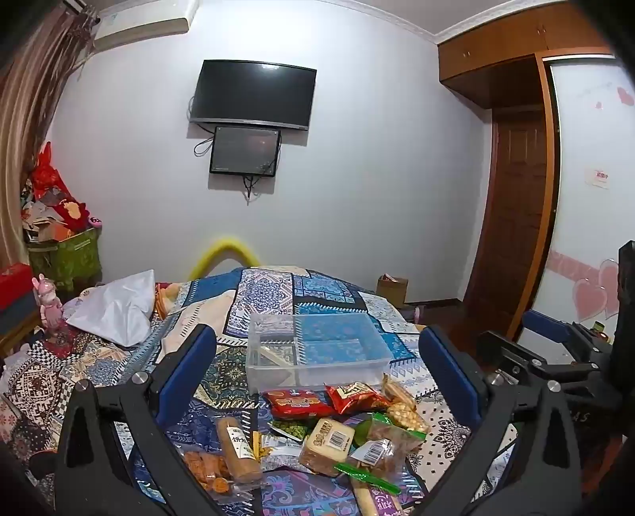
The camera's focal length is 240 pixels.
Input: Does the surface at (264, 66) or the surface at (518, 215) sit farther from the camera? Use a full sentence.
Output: Of the surface at (264, 66) and the surface at (518, 215), the more remote from the camera is the surface at (518, 215).
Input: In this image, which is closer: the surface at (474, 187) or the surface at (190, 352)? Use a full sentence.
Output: Out of the surface at (474, 187) and the surface at (190, 352), closest to the camera is the surface at (190, 352).
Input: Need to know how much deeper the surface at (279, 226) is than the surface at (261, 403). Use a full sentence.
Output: The depth of the surface at (279, 226) minus the depth of the surface at (261, 403) comes out to 1.18m.
